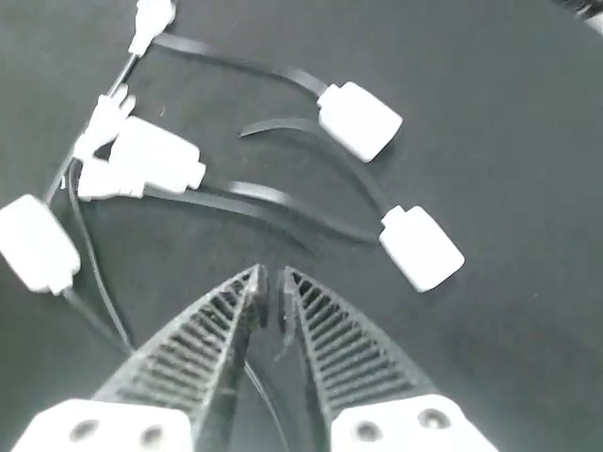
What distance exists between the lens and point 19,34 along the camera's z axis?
293mm

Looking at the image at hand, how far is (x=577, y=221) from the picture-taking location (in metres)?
0.32

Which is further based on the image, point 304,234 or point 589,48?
point 589,48

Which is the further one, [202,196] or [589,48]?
[589,48]

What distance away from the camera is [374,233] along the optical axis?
295 millimetres

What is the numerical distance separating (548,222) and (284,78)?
0.22 m

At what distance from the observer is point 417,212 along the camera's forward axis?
0.988ft

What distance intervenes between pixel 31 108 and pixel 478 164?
1.032 ft

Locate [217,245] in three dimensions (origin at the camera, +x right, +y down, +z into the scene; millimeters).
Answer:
(-62, 12, 279)

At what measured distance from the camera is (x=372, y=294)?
0.29 metres

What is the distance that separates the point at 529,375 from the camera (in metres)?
0.29

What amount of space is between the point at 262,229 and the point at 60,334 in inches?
5.36

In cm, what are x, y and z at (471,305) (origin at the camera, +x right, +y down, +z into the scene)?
(11.0, 5.5, 29.4)

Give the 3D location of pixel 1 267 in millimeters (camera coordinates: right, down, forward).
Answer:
(-189, 25, 258)

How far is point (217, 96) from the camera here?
0.30 metres

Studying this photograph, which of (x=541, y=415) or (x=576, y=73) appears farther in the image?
(x=576, y=73)

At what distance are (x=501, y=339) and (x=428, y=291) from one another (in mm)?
60

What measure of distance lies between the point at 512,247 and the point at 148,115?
0.27 m

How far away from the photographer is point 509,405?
0.28m

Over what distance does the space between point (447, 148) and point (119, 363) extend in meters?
0.27

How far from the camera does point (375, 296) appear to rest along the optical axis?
286mm
